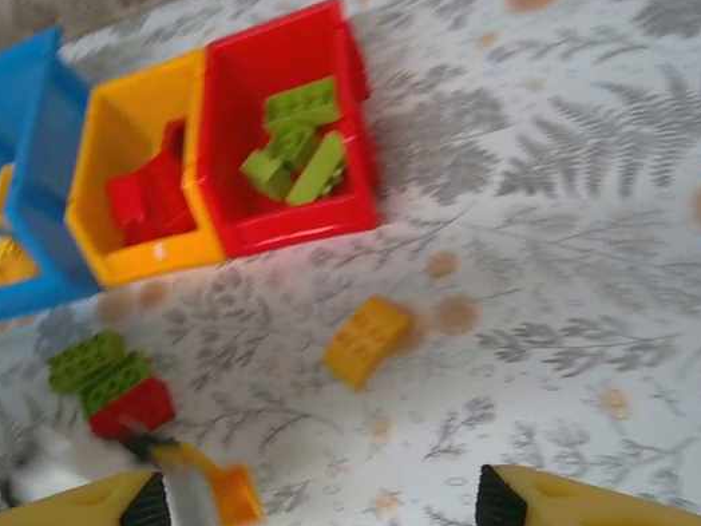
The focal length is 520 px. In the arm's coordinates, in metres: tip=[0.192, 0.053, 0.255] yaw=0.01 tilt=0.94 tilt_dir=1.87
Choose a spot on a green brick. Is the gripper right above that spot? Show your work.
Green brick: at (80, 360)
Spot straight below the gripper: (475, 521)
Offset right in the picture ≈ -0.296 m
Offset up in the picture ≈ 0.131 m
Picture right, in the arm's axes = (cos(yaw), sin(yaw)) = (cos(0.01), sin(0.01)) = (1.000, 0.010)
Picture up, in the arm's axes = (-sin(yaw), cos(yaw)) = (-0.010, 1.000)
Move = offset right · picture right + offset up · picture up = -0.296 · (1.000, 0.010) + 0.131 · (-0.010, 1.000) = (-0.297, 0.128) m
Goal = tip + move = (0.192, 0.053) + (-0.297, 0.128) = (-0.105, 0.181) m
Length of the move = √((-0.297)² + 0.128²) = 0.323 m
Lined up (within 0.02 m)? 0.323 ≥ 0.02, so no
